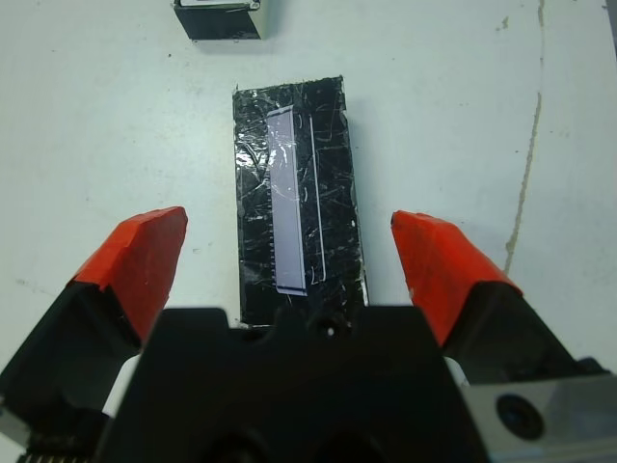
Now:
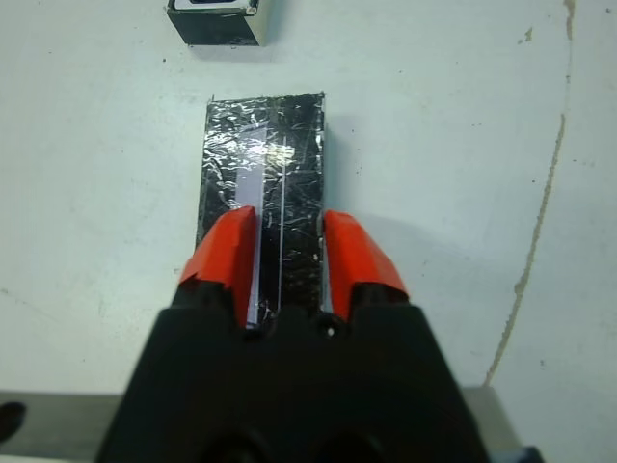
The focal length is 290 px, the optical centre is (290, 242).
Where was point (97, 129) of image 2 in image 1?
[108, 122]
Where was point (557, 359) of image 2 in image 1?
[548, 307]
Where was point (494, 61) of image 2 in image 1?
[475, 47]
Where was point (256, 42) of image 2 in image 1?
[258, 36]
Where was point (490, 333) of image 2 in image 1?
hidden
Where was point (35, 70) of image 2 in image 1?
[40, 68]
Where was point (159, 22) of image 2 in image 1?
[163, 20]
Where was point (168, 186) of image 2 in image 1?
[181, 172]
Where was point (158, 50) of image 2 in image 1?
[163, 46]
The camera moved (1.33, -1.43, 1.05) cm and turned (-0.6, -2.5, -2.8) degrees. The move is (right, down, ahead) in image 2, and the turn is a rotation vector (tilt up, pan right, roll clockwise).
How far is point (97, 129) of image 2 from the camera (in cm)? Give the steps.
Same point in image 1: (108, 122)
Lens distortion: small
Without the rotation = (108, 122) rotated by (0.6, 2.5, 2.8) degrees = (130, 113)
Disparity in x = 130 − 97 = 33 px
Pixels from centre = 130 − 290 = -160 px
Depth = (focal length × move right − pixels from centre × move ahead) / disparity = (290 × 1.33 − (-160) × 1.05) / 33 = (385.7 − (-168)) / 33 = 553.7 / 33 = 16.8 cm
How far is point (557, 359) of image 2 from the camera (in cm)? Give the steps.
Same point in image 1: (548, 307)
Lens distortion: too large to triangulate
Depth ≈ 12.1 cm
